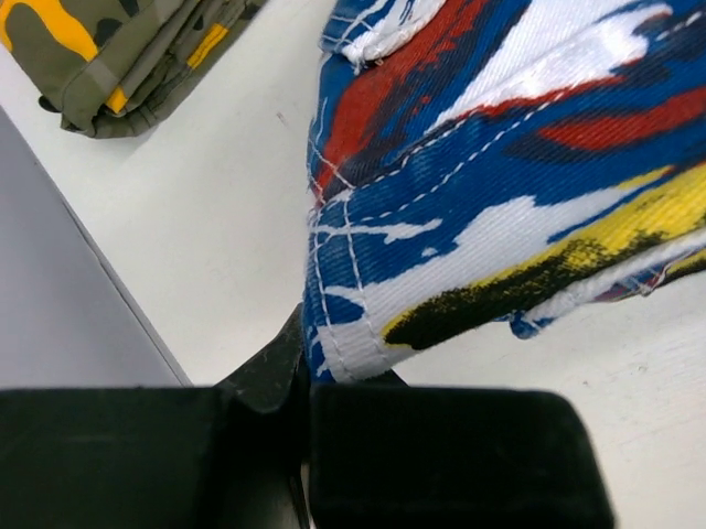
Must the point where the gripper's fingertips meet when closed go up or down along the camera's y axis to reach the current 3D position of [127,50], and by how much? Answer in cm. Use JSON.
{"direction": "up", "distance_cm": 15.1}

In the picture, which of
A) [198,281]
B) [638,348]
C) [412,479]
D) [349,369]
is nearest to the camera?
[412,479]

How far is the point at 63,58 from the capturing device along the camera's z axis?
0.290m

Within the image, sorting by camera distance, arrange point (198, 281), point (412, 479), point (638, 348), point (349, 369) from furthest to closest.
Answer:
point (198, 281) → point (638, 348) → point (349, 369) → point (412, 479)

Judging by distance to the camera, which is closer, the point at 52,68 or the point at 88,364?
the point at 52,68

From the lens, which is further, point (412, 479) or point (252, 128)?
point (252, 128)

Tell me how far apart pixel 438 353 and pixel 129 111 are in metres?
0.280

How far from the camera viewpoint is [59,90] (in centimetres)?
29.8

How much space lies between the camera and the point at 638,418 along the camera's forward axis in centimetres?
29.5

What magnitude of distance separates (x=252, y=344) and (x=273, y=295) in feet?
0.168

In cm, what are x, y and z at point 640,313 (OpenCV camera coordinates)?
(17.5, 3.4, 27.9)

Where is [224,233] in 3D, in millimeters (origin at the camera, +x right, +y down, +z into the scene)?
(-105, -21, 356)

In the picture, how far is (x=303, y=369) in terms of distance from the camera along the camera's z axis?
0.311ft

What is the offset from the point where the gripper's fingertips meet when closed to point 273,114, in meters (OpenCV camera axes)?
(-0.054, -0.121, 0.170)

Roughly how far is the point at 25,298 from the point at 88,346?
0.063 metres

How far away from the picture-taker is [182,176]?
0.354m

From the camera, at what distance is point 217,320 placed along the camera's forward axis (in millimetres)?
379

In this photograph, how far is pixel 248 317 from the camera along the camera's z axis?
369 millimetres

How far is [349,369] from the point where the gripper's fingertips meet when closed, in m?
0.060

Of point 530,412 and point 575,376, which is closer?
point 530,412

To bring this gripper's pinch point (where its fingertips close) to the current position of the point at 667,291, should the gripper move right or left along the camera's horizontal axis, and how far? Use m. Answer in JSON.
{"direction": "right", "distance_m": 0.192}

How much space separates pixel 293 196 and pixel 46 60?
183 millimetres

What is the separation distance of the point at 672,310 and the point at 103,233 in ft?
1.438

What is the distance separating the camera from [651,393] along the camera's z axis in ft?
0.947

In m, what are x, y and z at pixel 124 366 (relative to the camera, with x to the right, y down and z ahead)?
(-0.214, 0.099, 0.404)

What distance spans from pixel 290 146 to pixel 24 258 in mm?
260

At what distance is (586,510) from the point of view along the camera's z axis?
0.033 m
